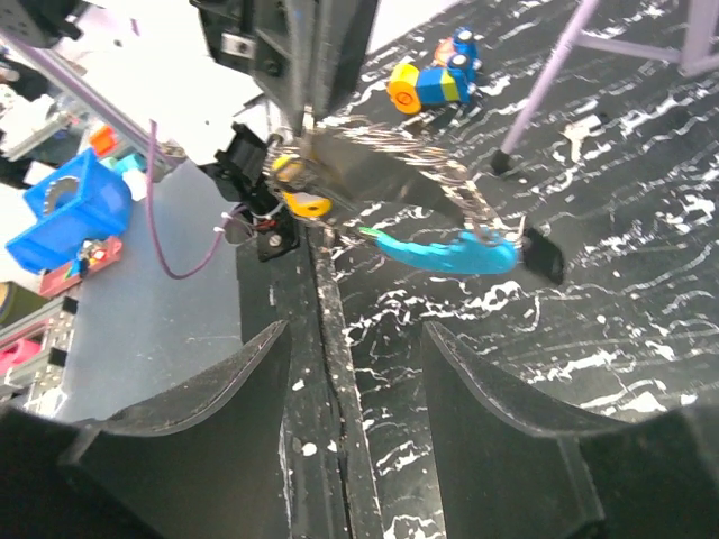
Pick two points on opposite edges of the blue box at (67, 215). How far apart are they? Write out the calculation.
Actual size ~ 25.1 cm
Opposite edges: (11, 253), (121, 180)
Size in the image = sqrt((121 - 11)**2 + (253 - 180)**2) = 132 px
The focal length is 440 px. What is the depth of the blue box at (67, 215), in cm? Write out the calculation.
Depth = focal length * actual size / size in the image = 440 * 25.1 / 132 = 83.7 cm
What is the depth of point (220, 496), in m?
0.076
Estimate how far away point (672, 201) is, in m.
0.429
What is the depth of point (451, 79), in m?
0.587
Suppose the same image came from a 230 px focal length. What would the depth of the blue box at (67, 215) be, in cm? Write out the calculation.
Depth = focal length * actual size / size in the image = 230 * 25.1 / 132 = 43.7 cm
